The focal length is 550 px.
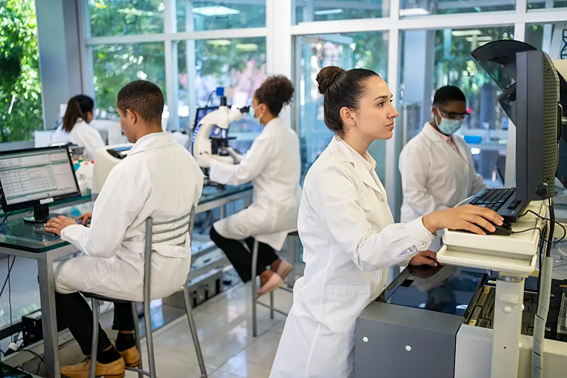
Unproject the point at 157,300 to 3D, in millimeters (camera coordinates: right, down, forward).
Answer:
(-812, 719, 3568)

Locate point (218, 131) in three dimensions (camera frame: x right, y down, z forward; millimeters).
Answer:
(-395, -348, 3361)

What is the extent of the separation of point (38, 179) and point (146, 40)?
233 cm

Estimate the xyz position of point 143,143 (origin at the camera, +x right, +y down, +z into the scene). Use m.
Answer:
(-0.55, -0.18, 2.16)

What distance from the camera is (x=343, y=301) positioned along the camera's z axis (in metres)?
1.45

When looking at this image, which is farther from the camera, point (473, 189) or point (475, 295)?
point (473, 189)

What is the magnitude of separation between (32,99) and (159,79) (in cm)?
129

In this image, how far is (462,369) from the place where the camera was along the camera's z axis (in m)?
1.27

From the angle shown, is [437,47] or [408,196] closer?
[408,196]

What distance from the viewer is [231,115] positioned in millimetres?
3203

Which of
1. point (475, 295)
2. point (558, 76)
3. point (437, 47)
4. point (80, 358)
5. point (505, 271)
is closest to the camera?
point (505, 271)

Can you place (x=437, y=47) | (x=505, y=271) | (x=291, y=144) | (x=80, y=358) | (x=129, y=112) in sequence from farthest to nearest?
(x=437, y=47), (x=291, y=144), (x=80, y=358), (x=129, y=112), (x=505, y=271)

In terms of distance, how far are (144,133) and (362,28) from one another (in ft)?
5.98

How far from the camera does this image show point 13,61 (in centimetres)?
478

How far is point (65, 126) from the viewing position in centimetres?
402

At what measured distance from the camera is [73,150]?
3.09 metres

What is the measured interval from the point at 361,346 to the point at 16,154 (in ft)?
5.71

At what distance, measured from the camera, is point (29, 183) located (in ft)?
7.87

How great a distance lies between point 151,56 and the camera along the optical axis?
4.57m

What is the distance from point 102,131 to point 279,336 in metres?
2.14

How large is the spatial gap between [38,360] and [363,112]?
1.91 metres

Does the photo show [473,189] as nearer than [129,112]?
No

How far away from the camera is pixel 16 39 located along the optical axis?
479cm
